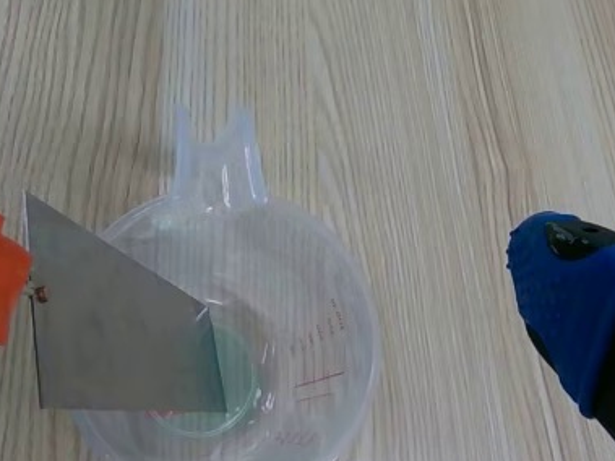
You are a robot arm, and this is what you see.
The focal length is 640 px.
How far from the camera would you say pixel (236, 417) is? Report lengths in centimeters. approximately 25.8 cm
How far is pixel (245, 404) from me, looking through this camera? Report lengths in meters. approximately 0.261 m
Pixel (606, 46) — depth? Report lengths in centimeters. approximately 38.8 cm
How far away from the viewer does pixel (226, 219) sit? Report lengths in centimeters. approximately 20.7 cm
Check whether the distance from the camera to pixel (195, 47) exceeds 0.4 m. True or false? false
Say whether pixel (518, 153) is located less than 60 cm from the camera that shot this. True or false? true
